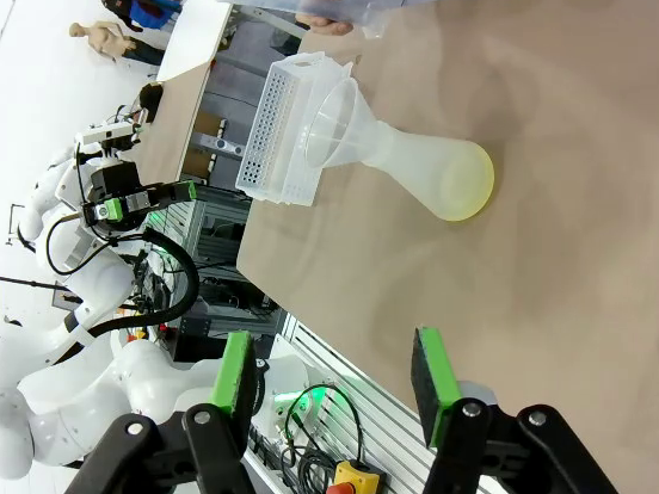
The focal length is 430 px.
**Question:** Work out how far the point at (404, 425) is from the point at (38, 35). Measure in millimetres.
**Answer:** 4507

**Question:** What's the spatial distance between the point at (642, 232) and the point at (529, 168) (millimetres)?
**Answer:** 156

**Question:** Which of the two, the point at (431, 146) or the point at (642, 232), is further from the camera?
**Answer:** point at (431, 146)

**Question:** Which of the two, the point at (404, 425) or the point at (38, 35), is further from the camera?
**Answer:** point at (38, 35)

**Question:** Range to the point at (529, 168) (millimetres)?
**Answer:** 458

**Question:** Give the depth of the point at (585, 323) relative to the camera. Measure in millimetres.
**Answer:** 378

